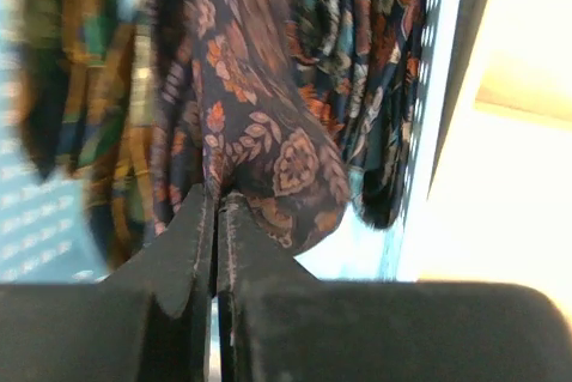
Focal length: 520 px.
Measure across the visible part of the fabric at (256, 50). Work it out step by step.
Real size: about 19.1 cm
Endpoints: (23, 50), (419, 50)
Size in the image = 419 - 23 = 396 px
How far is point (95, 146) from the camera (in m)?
0.292
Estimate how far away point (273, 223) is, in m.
0.146
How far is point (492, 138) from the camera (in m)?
0.258
